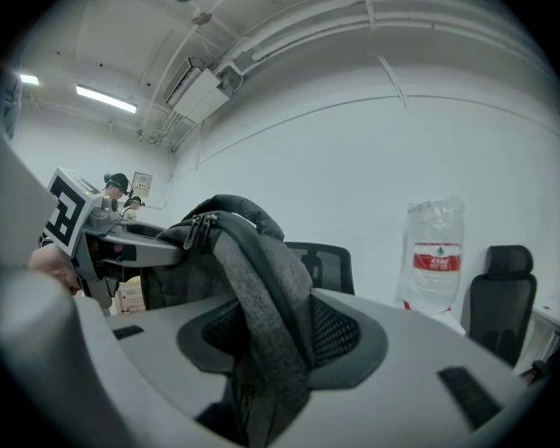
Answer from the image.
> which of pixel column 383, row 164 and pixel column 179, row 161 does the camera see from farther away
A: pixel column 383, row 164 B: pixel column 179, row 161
B
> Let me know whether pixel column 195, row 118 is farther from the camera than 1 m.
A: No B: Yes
B
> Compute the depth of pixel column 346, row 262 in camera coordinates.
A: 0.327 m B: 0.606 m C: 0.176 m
A
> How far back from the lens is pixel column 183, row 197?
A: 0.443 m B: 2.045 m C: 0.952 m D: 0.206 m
B
